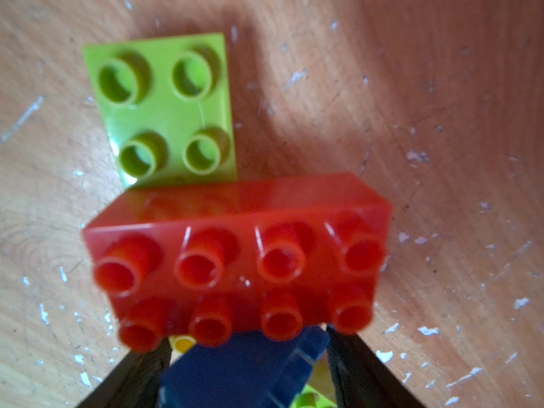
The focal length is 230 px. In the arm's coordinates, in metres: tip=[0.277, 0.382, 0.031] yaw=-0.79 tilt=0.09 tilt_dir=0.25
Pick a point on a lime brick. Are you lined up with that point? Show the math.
Lime brick: pixel (145, 101)
Where the gripper would land: (251, 303)
Offset right in the picture: about -0.028 m
Offset up in the picture: about 0.083 m
Picture right, in the arm's axes = (cos(yaw), sin(yaw)) = (cos(-0.79), sin(-0.79)) = (0.704, -0.710)
Picture up, in the arm's axes = (-sin(yaw), cos(yaw)) = (0.710, 0.704)
Move = offset right * picture right + offset up * picture up = -0.028 * (0.704, -0.710) + 0.083 * (0.710, 0.704) = (0.039, 0.078) m
New position = tip + move = (0.277, 0.382) + (0.039, 0.078) = (0.316, 0.460) m
Length of the move = sqrt(0.039^2 + 0.078^2) = 0.087 m
Lined up (within 0.02 m)? 0.087 >= 0.02, so no
